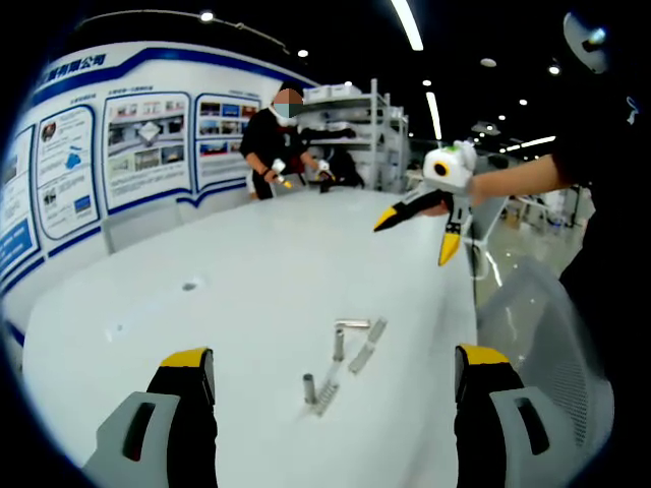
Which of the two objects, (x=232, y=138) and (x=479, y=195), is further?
(x=232, y=138)

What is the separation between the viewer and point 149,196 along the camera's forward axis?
1.409 m

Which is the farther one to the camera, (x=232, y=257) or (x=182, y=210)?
(x=182, y=210)

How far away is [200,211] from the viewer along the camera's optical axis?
1992 mm

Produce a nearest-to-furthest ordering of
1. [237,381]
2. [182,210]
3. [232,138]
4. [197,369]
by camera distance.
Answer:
[197,369] → [237,381] → [182,210] → [232,138]

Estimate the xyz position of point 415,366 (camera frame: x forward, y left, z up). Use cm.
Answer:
(26.8, -12.5, -17.3)

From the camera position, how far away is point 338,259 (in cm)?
58.4

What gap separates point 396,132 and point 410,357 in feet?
11.919

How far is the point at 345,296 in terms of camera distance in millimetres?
435

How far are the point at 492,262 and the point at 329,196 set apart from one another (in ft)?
6.521

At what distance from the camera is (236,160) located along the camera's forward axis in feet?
7.267

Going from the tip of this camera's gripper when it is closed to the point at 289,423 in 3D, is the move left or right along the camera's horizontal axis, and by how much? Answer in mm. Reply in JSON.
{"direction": "left", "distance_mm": 53}

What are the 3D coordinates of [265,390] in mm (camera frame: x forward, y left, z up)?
(230, 85, -186)

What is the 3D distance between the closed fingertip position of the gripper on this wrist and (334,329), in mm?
243

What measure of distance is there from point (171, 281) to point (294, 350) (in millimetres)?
391

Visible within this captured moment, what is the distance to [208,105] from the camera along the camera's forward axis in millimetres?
1621

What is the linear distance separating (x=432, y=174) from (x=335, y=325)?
30.0cm

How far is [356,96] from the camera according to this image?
6.336 ft

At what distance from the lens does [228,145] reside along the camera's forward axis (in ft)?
6.721

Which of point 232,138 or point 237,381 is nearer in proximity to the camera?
point 237,381

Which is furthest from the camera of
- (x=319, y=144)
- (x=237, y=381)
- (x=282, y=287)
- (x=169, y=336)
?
(x=319, y=144)

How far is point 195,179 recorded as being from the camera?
5.989 feet

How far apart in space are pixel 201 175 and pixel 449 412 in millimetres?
2467

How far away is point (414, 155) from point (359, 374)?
5757 mm

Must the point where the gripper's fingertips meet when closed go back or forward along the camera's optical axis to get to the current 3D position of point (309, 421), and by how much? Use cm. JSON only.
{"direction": "forward", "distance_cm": 7.9}

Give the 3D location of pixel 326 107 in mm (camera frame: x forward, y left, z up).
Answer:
(2465, 68, 1921)

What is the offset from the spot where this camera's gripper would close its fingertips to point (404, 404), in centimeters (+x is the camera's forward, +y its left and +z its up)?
(9.7, -9.0, -13.9)
